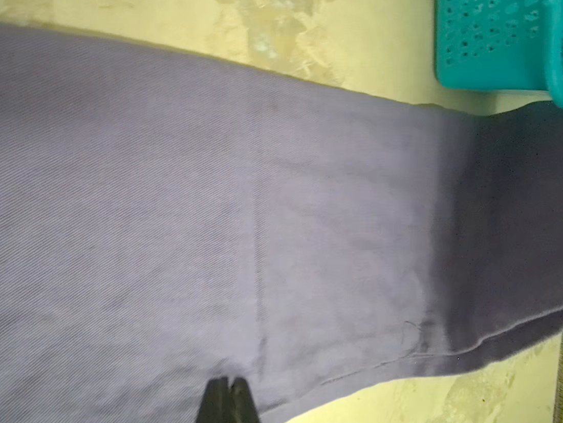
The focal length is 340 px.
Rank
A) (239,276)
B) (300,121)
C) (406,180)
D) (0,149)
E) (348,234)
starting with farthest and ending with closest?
(406,180) > (348,234) > (300,121) > (239,276) > (0,149)

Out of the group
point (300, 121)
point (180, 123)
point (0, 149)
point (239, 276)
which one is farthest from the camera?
point (300, 121)

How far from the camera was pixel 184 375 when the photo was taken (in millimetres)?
221

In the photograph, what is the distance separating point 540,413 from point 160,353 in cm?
62.3

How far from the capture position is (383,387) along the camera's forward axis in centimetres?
35.5

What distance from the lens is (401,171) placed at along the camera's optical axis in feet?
1.08

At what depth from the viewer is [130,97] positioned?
0.19 m

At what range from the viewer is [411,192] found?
0.34 m

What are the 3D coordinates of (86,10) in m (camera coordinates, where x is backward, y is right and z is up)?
(-0.176, -0.109, 0.105)

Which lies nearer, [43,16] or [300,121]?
[43,16]

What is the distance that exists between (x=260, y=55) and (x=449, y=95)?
0.21 metres

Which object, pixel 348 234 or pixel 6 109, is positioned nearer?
pixel 6 109

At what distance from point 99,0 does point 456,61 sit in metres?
0.30

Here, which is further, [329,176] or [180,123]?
[329,176]

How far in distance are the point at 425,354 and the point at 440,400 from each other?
0.08 metres

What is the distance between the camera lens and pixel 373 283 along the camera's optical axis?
1.039ft

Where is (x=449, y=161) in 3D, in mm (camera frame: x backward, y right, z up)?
(-367, 162, 47)

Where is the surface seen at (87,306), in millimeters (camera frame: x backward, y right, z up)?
(-184, -112, -51)

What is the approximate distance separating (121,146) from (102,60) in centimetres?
4.6

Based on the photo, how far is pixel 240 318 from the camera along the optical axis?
0.24 m

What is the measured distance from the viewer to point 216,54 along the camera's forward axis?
222mm

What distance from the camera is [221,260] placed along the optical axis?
0.23 meters

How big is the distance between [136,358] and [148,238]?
0.07 metres
